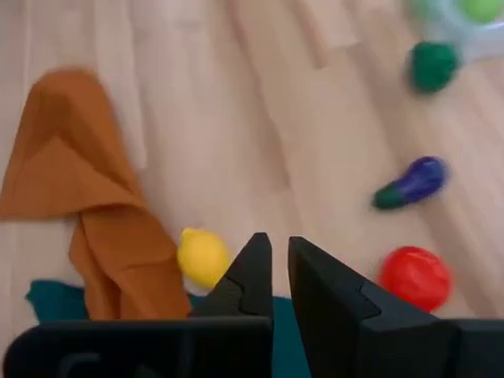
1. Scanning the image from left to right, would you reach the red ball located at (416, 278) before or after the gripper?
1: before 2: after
2
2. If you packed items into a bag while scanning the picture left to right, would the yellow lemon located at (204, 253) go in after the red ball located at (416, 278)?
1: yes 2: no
2
